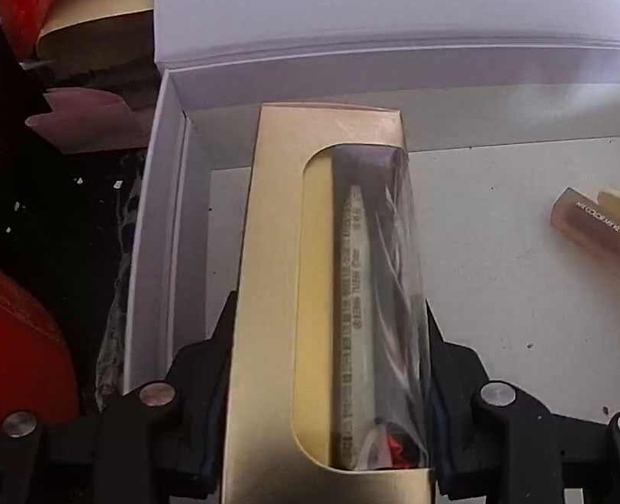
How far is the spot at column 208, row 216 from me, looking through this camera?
Depth: 17.0 cm.
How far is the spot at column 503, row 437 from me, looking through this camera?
Depth: 7.2 cm.
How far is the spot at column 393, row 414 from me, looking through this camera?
Depth: 7.8 cm.
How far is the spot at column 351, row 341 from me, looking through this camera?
Depth: 8.4 cm.
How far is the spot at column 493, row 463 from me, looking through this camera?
Depth: 7.0 cm.
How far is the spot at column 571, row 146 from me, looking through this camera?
Depth: 17.8 cm.
